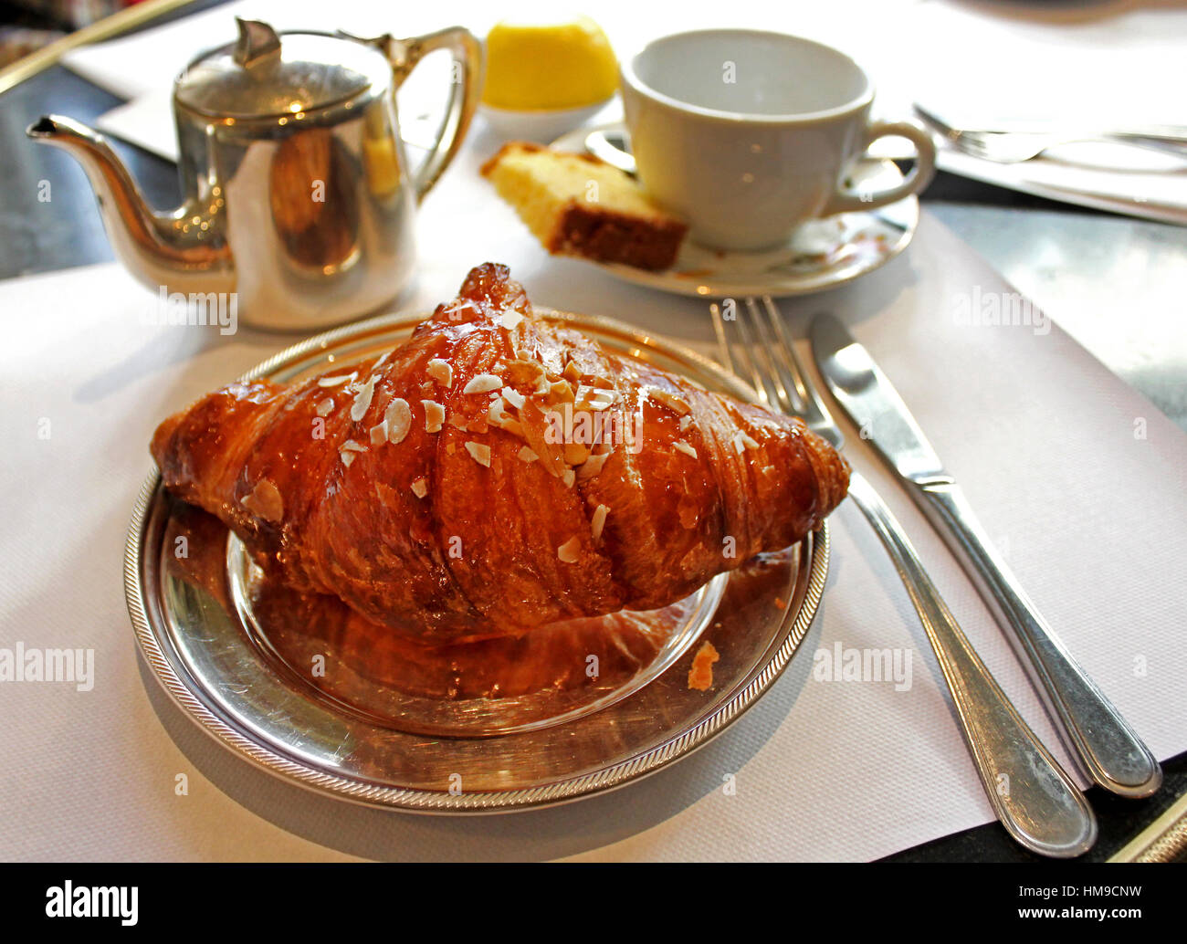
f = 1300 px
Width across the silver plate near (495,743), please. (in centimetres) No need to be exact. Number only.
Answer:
15
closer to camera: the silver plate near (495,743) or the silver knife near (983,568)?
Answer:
silver plate
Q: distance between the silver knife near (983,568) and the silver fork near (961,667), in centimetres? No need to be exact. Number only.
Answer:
4
